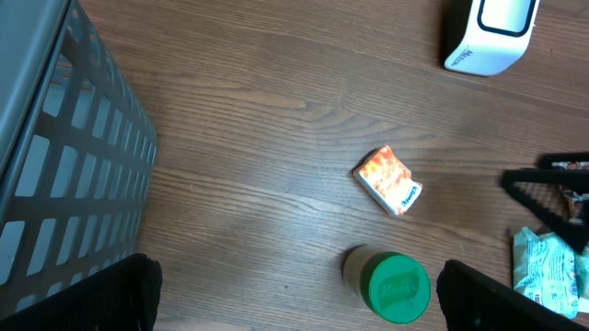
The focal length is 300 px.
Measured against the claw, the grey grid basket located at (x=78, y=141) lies left.
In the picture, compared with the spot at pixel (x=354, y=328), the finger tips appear higher.
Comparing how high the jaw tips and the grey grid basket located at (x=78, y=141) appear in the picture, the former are lower.
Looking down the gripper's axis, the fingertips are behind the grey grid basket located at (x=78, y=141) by 2.9 in.
